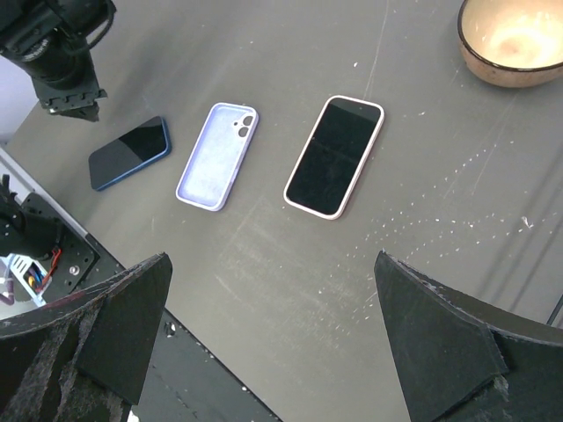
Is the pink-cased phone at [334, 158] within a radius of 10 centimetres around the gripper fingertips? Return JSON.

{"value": false}

